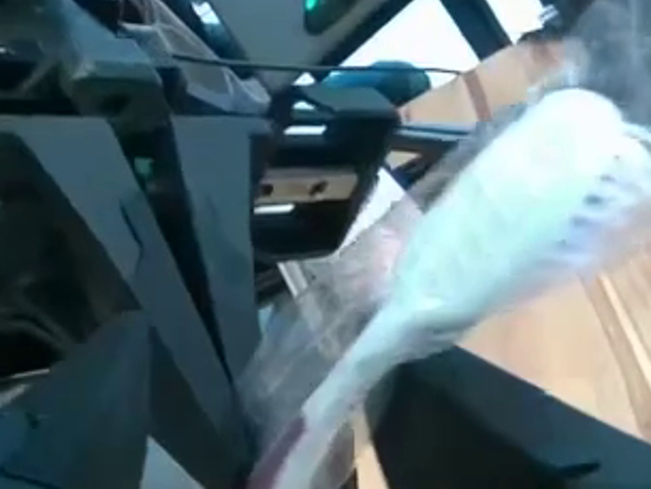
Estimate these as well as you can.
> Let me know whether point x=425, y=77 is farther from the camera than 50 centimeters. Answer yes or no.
Yes.
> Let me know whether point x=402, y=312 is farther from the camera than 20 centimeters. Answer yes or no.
No.
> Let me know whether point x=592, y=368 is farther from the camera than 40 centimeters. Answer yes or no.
Yes.
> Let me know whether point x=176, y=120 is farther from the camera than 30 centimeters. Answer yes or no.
No.
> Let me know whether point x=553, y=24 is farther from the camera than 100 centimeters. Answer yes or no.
No.
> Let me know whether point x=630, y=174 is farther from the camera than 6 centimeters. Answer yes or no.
Yes.
